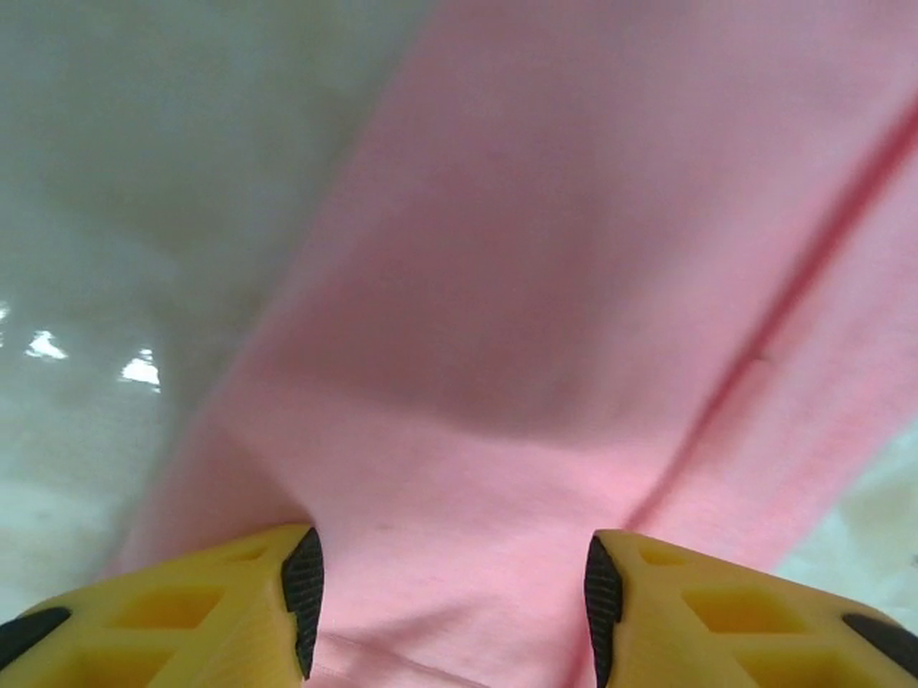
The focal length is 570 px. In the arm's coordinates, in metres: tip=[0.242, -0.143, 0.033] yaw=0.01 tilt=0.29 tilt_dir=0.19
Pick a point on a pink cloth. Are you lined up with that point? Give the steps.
Pink cloth: at (600, 290)
Where the gripper would land: (422, 476)
Error right in the picture ≈ 0.034 m
Error up in the picture ≈ 0.037 m
Picture right, in the arm's axes = (cos(yaw), sin(yaw)) = (cos(0.01), sin(0.01)) = (1.000, 0.010)
Picture up, in the arm's axes = (-sin(yaw), cos(yaw)) = (-0.010, 1.000)
Move = error right × picture right + error up × picture up = 0.034 × (1.000, 0.010) + 0.037 × (-0.010, 1.000) = (0.034, 0.037) m
New position = tip + move = (0.242, -0.143) + (0.034, 0.037) = (0.276, -0.106) m
Distance to move = √(0.034² + 0.037²) = 0.050 m
Lined up (within 0.02 m)? 0.050 ≥ 0.02, so no
